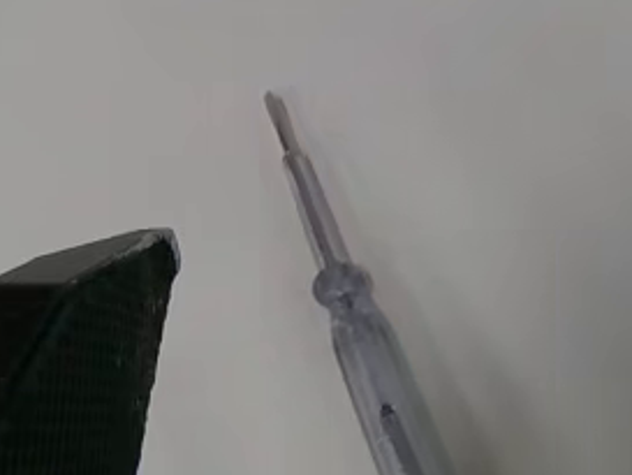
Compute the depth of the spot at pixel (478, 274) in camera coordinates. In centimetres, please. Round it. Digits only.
22
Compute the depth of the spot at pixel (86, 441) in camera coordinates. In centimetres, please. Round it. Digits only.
8
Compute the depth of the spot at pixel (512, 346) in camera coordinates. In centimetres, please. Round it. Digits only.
21
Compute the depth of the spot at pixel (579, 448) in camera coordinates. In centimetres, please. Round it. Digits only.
20
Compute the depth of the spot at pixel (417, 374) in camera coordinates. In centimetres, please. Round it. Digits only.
21
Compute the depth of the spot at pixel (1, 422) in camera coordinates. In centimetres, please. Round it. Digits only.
6
